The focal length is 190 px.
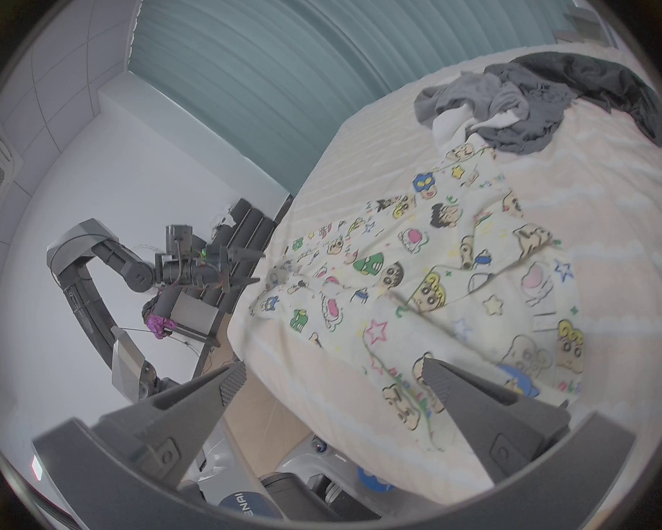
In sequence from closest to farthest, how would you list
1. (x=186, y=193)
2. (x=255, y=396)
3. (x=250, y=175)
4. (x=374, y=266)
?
(x=374, y=266)
(x=255, y=396)
(x=186, y=193)
(x=250, y=175)

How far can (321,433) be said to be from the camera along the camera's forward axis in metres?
0.207

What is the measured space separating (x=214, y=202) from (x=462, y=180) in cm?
225.6

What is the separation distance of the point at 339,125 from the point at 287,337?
1742mm

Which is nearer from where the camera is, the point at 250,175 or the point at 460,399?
the point at 460,399

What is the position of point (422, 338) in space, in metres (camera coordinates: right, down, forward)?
(0.083, 0.066, 0.155)

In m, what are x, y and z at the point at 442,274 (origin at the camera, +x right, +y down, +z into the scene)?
(0.128, 0.011, 0.198)

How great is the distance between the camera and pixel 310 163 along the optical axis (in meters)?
1.960

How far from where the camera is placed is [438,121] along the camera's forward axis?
296mm

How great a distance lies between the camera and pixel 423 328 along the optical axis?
0.159 m

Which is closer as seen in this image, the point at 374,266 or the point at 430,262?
the point at 430,262

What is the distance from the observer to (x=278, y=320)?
0.383 m

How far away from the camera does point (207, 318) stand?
6.049 ft

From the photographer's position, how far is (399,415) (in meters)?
0.146

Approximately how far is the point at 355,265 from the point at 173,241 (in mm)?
344

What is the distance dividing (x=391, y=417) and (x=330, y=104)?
72.35 inches

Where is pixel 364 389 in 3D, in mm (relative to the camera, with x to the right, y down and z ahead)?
(41, 148, 197)

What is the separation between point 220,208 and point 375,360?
2.263m

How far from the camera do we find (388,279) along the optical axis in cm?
24.4

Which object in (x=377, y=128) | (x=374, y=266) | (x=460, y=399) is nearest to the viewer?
(x=460, y=399)

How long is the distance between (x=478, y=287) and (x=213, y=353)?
2412 mm

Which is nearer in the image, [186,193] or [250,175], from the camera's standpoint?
[186,193]

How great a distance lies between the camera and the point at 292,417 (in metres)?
0.754
